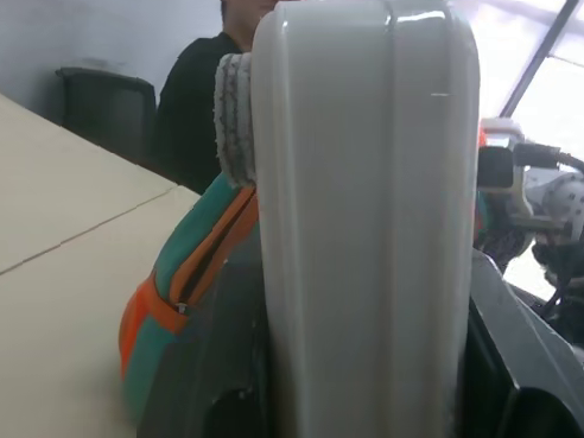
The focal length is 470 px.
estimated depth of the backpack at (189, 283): 278 millimeters.
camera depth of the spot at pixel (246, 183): 70 millimeters.
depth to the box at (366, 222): 58 millimeters.
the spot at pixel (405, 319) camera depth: 59 millimeters.
